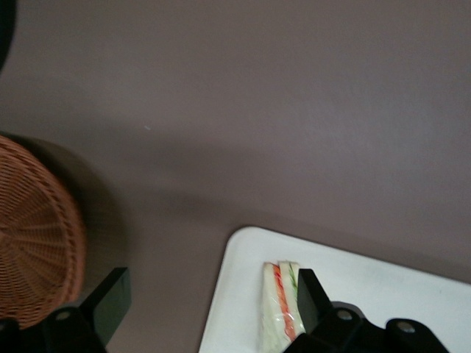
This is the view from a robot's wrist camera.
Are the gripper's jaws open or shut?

The gripper's jaws are open.

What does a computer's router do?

Directs data between networks

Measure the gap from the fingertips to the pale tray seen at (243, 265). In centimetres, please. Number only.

22.6

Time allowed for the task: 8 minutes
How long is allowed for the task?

8 minutes

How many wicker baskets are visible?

There is one wicker basket, partly in view.

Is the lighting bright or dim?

The lighting is fairly dim.

